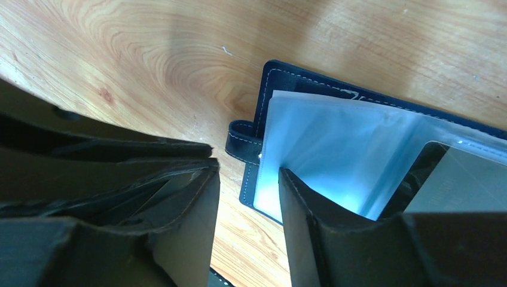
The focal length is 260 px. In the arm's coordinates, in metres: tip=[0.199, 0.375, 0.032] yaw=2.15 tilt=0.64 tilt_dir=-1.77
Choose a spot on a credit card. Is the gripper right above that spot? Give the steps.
Credit card: pixel (460, 179)
Going straight down, the gripper lands at: (248, 166)
Gap right in the image ≈ 0.101 m
Gap up in the image ≈ 0.020 m (measured parallel to the ground, though from here the point appears below the landing spot)
Image right, in the arm's axes = (cos(yaw), sin(yaw)) = (cos(2.15), sin(2.15)) = (-0.547, 0.837)
Image up, in the arm's axes = (-sin(yaw), cos(yaw)) = (-0.837, -0.547)
Move = gap right × image right + gap up × image up = 0.101 × (-0.547, 0.837) + 0.020 × (-0.837, -0.547) = (-0.072, 0.074) m
New position = tip + move = (0.199, 0.375) + (-0.072, 0.074) = (0.127, 0.449) m
Distance to move = √((-0.072)² + 0.074²) = 0.103 m
Lined up (within 0.02 m)? 0.103 ≥ 0.02, so no
